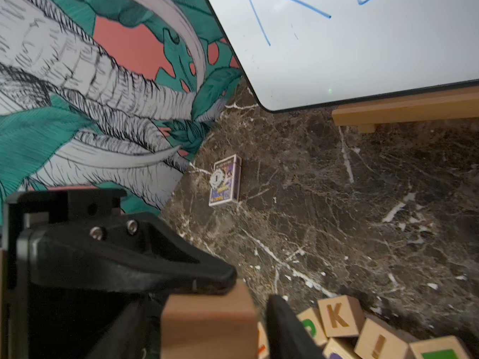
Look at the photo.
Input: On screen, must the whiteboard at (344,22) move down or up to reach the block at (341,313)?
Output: Down
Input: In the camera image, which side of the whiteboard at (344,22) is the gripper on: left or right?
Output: Left
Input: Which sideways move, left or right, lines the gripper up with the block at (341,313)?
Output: Right
